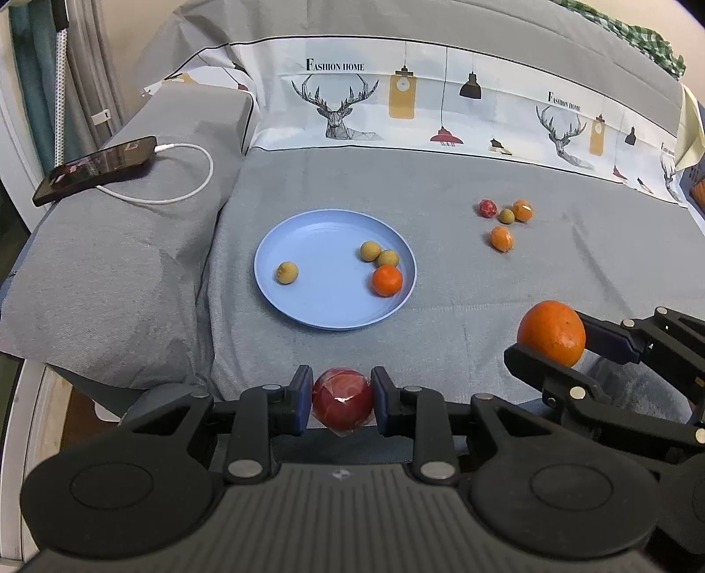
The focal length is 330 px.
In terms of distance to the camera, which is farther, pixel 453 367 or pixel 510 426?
pixel 453 367

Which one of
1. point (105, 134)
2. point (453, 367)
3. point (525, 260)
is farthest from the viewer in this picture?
point (105, 134)

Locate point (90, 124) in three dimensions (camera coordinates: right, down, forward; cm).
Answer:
(-65.5, -43.9, 57.0)

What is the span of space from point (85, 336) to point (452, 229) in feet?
1.588

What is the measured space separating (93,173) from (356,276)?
0.341 metres

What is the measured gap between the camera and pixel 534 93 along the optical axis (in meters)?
0.606

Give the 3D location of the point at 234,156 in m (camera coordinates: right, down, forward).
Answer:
(-0.177, -0.226, 0.480)

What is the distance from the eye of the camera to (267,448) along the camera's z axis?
2.69 inches

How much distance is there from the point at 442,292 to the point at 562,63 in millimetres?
751

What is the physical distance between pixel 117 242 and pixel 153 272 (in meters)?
0.046

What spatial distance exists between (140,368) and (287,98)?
62.9 centimetres

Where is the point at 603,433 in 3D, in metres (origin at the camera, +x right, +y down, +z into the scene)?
(0.094, 0.050, 0.082)

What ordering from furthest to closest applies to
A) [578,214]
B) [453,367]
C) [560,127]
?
[560,127]
[578,214]
[453,367]

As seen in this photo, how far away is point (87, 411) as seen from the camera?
71.2cm

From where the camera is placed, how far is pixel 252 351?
1.109ft

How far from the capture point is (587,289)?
16.23 inches

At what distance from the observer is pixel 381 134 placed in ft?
2.168

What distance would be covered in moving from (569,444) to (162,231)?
1.084ft

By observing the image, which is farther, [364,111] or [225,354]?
[364,111]

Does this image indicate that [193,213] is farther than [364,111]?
No

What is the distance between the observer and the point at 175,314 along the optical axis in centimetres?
27.1

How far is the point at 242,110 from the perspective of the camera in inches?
18.18

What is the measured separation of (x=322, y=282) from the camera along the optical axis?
1.309 ft
